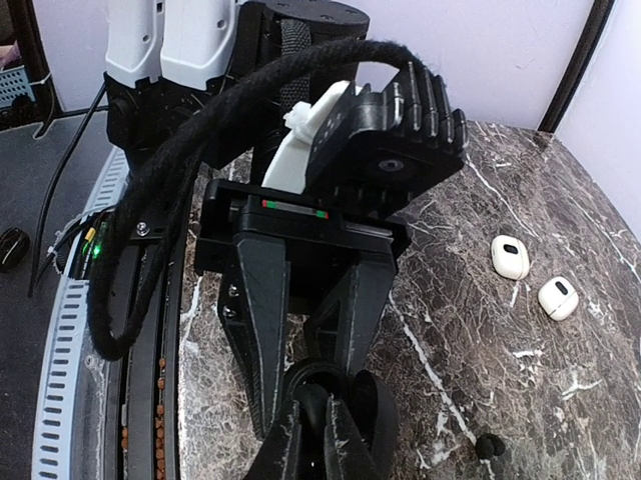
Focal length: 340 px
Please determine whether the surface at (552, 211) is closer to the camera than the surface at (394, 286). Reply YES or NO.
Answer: NO.
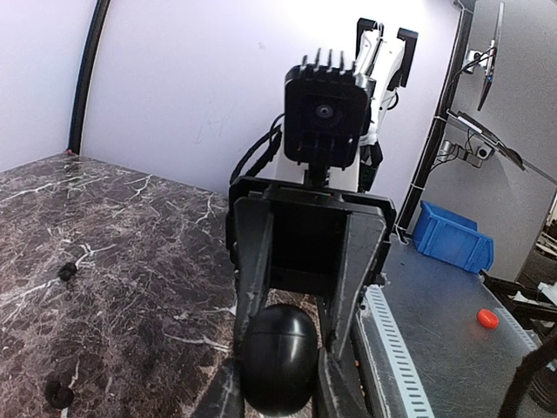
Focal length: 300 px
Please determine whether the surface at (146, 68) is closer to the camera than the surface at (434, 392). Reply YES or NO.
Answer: NO.
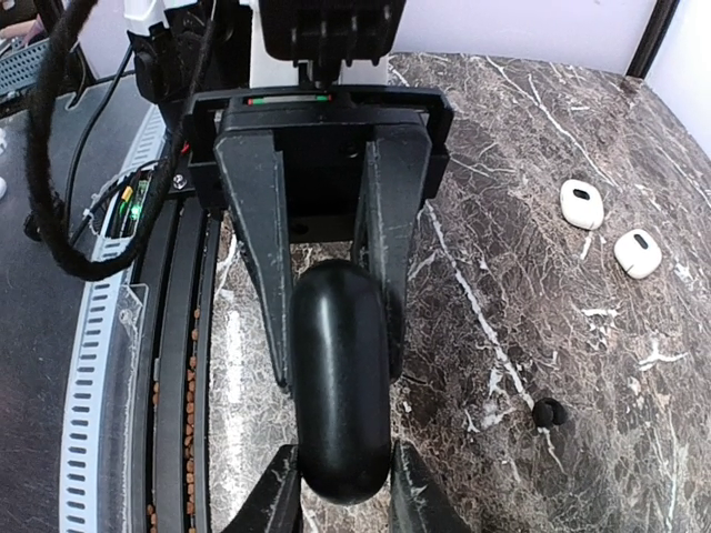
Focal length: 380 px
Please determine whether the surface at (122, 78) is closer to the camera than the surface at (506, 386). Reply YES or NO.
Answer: NO.
